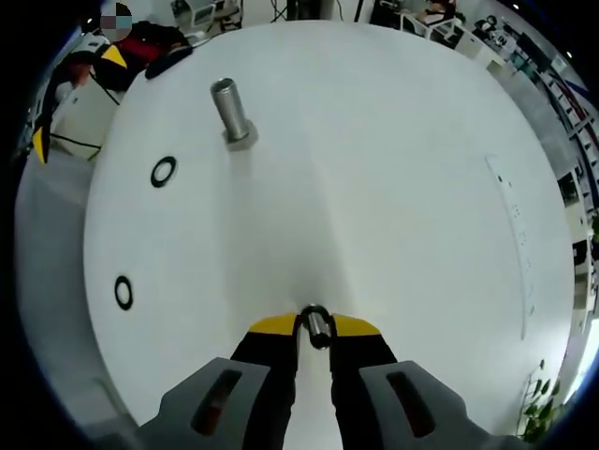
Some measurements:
Find the depth of the large bolt seen at column 229, row 111. [mm] Leave out the unit.
122
Find the depth of the spot at pixel column 255, row 204. [mm] Leave out the unit.
150
Find the depth of the spot at pixel column 333, row 190. [mm] Leave out the unit.
155
Find the depth of the spot at pixel column 177, row 142. [mm] Leave out the unit.
165
Find the depth of the spot at pixel column 417, row 333. [mm] Leave out the unit.
129
Find the depth of the spot at pixel column 186, row 220. [mm] Leave out the unit.
146
How much distance lies between the large bolt seen at column 229, row 111 and the spot at pixel column 255, row 204, point to point? [mm] Leave out the unit.
77
how far away is the spot at pixel column 193, row 259 from the camera in this shot
[mm] Leave out the unit.
138
